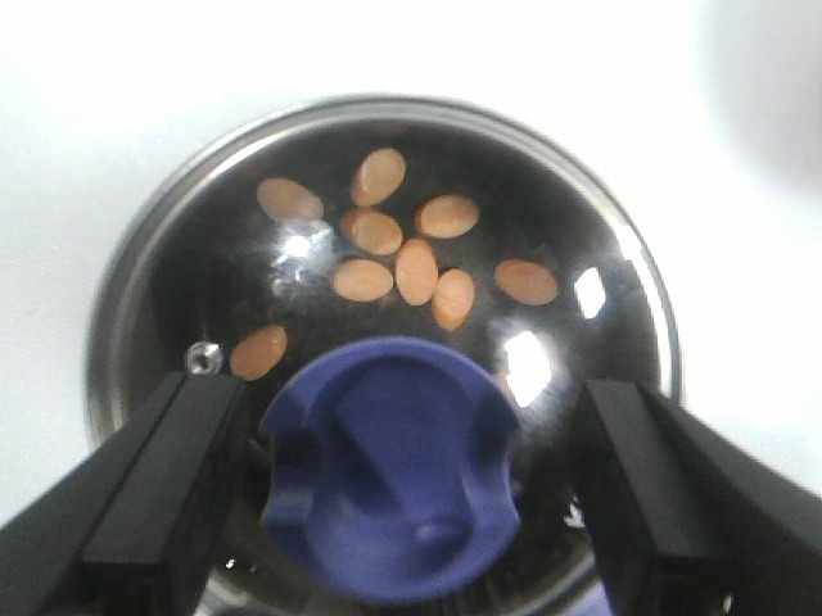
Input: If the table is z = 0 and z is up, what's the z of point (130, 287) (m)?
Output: Approximately 0.088 meters.
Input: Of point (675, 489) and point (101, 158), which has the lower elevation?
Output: Point (101, 158).
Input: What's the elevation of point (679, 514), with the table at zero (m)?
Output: Approximately 0.196 meters.
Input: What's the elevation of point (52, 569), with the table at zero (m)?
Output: Approximately 0.206 meters.
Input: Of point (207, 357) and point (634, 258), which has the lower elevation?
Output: Point (207, 357).
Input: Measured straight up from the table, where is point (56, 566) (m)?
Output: Approximately 0.206 meters.
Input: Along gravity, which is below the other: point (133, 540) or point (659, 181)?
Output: Point (659, 181).
